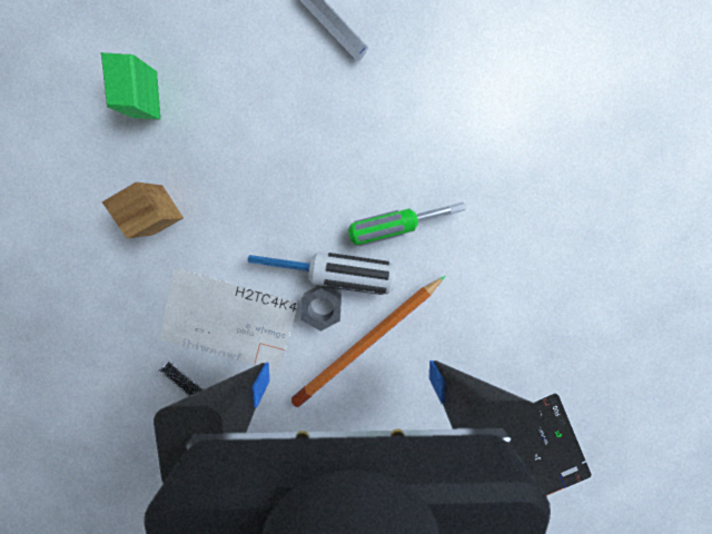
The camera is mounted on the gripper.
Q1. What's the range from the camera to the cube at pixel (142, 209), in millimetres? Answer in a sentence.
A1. The distance between the lens and the cube at pixel (142, 209) is 165 millimetres.

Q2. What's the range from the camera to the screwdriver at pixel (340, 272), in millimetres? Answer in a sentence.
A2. The distance between the lens and the screwdriver at pixel (340, 272) is 177 millimetres.

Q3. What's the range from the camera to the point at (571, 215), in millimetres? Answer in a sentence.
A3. The distance between the lens and the point at (571, 215) is 195 millimetres.

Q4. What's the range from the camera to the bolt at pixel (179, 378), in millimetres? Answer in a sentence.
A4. The distance between the lens and the bolt at pixel (179, 378) is 199 millimetres.

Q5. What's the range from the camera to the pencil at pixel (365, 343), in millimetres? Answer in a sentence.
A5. The distance between the lens and the pencil at pixel (365, 343) is 201 millimetres.

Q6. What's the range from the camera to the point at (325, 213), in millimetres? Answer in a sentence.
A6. The distance between the lens and the point at (325, 213) is 191 millimetres.

